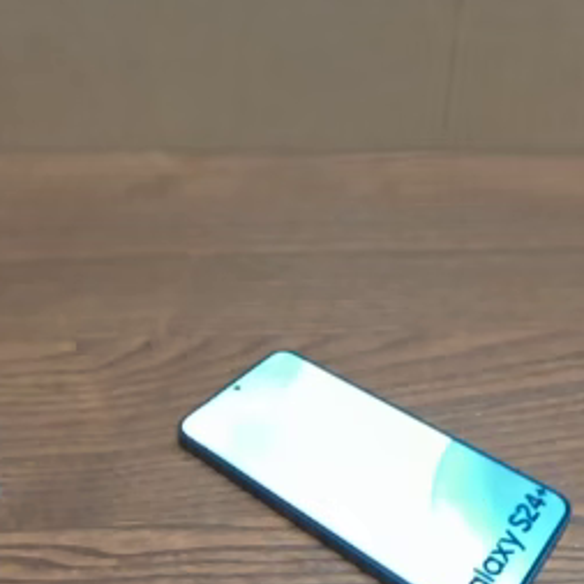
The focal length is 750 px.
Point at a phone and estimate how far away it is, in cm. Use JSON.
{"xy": [430, 513], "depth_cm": 29.4}
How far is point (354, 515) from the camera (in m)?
0.293
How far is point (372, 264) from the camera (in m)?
0.472
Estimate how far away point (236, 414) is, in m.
0.338
